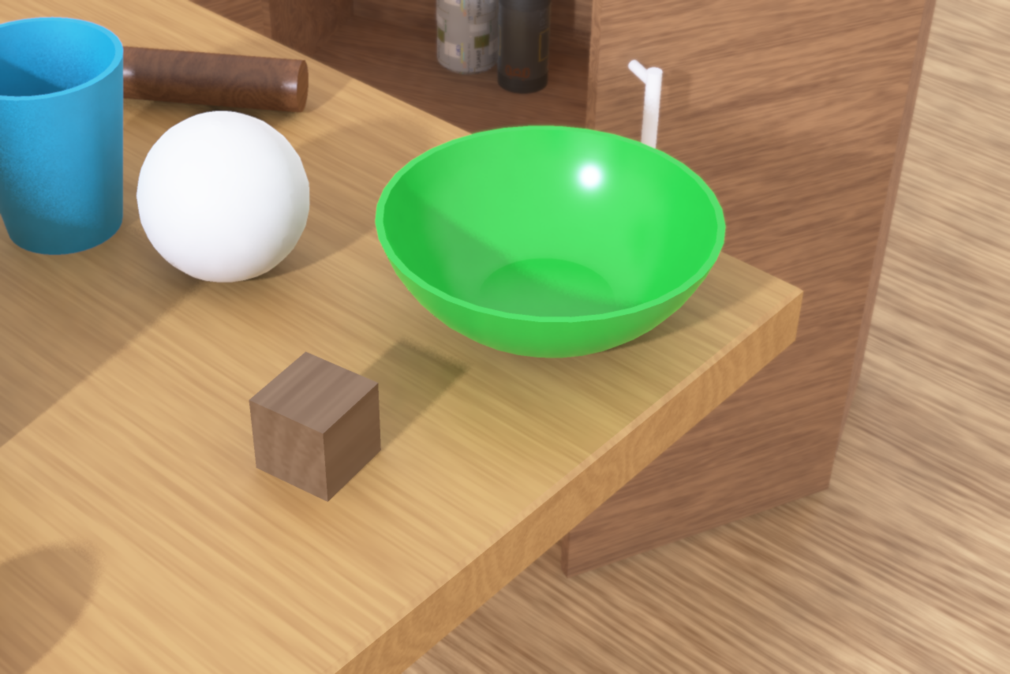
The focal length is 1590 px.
From where this photo was taken, how far away is the block located at column 316, row 425? Round it. Answer in a sentence.
Answer: The camera sees the block located at column 316, row 425 at a depth of 53 cm.
Distance of the ball located at column 223, row 196 from the lens? Round it. Answer in a sentence.
Answer: As far as I can tell, the ball located at column 223, row 196 is 60 cm from the camera.
What is the distance between the camera and the cup located at column 61, row 134? Round it. Answer in a sentence.
Answer: The distance between the lens and the cup located at column 61, row 134 is 62 cm.
Judging from the image, how far is the point at column 777, row 445 from the block located at column 316, row 425? Round it. Answer in a sentence.
Answer: The estimated distance from the block located at column 316, row 425 to the point at column 777, row 445 is 102 cm.
What is the depth value of the point at column 179, row 310? Round it. Answer in a sentence.
Answer: The depth of the point at column 179, row 310 is 63 cm.
